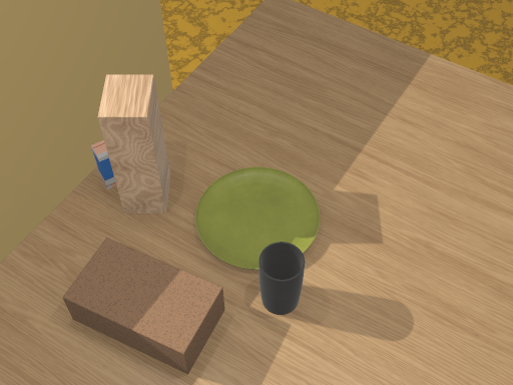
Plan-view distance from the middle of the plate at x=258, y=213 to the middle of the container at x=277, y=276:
4.9 inches
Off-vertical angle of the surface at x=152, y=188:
0 deg
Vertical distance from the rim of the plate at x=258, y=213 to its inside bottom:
0.4 inches
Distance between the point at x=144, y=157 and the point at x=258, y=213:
7.3 inches
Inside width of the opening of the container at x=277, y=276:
2.0 inches
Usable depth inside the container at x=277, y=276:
3.4 inches
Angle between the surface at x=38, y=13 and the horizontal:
90 deg
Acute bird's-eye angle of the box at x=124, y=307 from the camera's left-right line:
26 deg
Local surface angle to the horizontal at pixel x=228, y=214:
0 deg
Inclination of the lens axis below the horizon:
53 deg
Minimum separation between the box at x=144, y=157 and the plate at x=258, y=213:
1.7 inches
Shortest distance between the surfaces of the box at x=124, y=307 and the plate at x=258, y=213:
2.2 inches
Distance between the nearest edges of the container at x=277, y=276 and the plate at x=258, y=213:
0.5 inches
